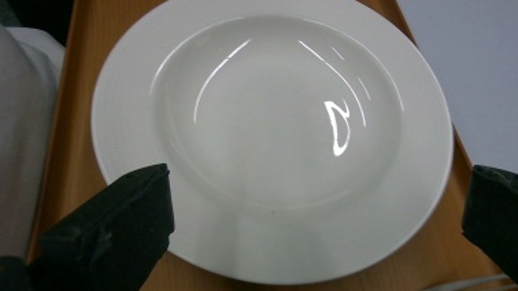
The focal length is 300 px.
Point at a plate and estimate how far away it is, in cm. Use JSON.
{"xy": [269, 91], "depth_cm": 21.9}
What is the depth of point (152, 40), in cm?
18.7
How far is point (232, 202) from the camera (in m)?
0.166
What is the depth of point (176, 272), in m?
0.162
